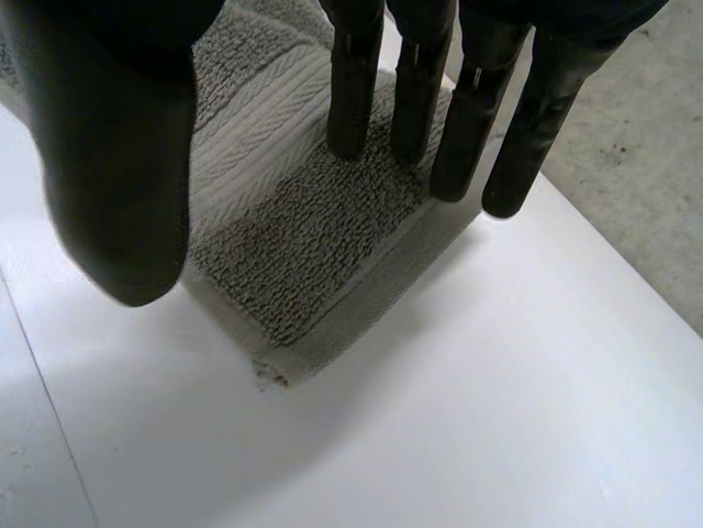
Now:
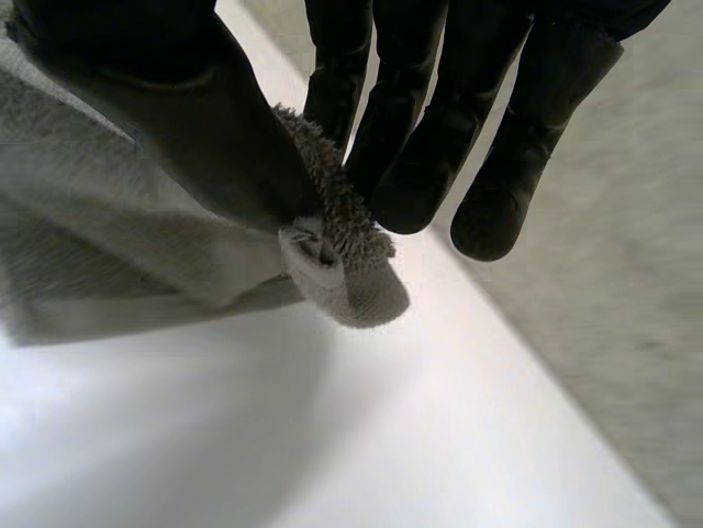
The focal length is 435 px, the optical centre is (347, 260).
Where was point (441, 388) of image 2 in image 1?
[577, 320]
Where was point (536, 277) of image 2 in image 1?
[662, 207]
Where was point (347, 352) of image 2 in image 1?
[482, 279]
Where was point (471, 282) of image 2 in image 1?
[583, 217]
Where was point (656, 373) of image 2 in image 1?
out of view
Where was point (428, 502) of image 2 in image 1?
[589, 431]
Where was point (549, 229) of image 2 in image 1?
[681, 151]
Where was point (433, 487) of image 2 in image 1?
[590, 417]
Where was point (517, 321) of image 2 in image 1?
[638, 258]
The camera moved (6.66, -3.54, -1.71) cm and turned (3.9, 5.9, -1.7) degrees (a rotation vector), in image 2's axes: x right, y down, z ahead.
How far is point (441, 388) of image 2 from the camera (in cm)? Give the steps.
Match in image 1: (577, 320)
Lens distortion: small
With the camera's turn undone = (577, 320) rotated by (-3.9, -5.9, 1.7) degrees = (523, 353)
Shift in x = 523 - 441 = 82 px
Pixels from centre = 523 - 347 = 176 px
Depth = (focal length * move right - pixels from centre * move ahead) / shift = (435 * 6.66 - 176 * (-1.71)) / 82 = (2897.1 - (-300.96)) / 82 = 3198.06 / 82 = 39.0 cm
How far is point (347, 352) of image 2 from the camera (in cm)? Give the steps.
Match in image 1: (482, 279)
Lens distortion: small
With the camera's turn undone = (482, 279) rotated by (-3.9, -5.9, 1.7) degrees = (434, 311)
Shift in x = 434 - 347 = 87 px
Pixels from centre = 434 - 347 = 87 px
Depth = (focal length * move right - pixels from centre * move ahead) / shift = (435 * 6.66 - 87 * (-1.71)) / 87 = (2897.1 - (-148.77)) / 87 = 3045.87 / 87 = 35.0 cm
